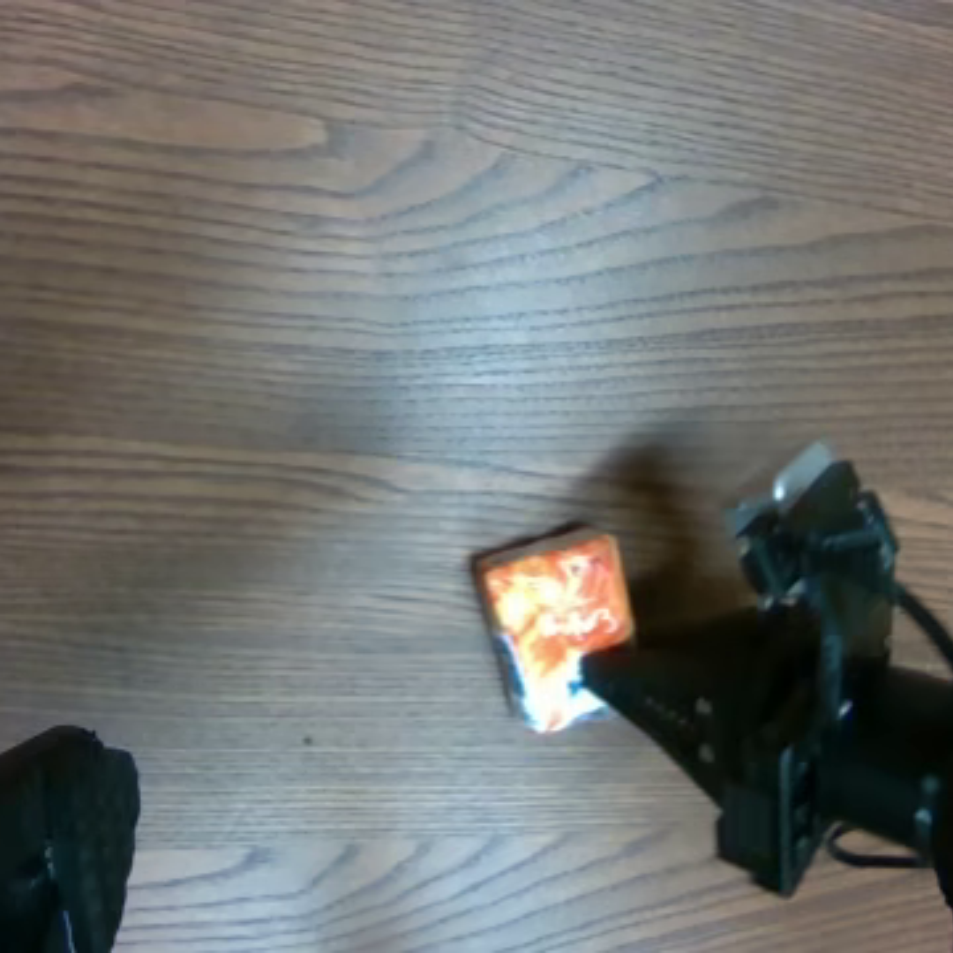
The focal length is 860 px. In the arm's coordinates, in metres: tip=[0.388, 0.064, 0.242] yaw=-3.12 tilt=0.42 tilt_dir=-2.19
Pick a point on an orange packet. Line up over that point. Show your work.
Orange packet: at (551, 583)
Spot straight below the gripper: (362, 486)
Offset right in the picture ≈ 0.068 m
Offset up in the picture ≈ -0.035 m
Picture right, in the arm's axes = (cos(yaw), sin(yaw)) = (cos(-3.12), sin(-3.12)) = (-1.000, -0.022)
Picture up, in the arm's axes = (-sin(yaw), cos(yaw)) = (0.022, -1.000)
Move = offset right * picture right + offset up * picture up = 0.068 * (-1.000, -0.022) + (-0.035) * (0.022, -1.000) = (-0.069, 0.034) m
New position = tip + move = (0.388, 0.064) + (-0.069, 0.034) = (0.319, 0.098) m
Distance to move = sqrt((-0.069)^2 + 0.034^2) = 0.077 m
Lined up before moving (within 0.02 m)? 0.077 >= 0.02, so no
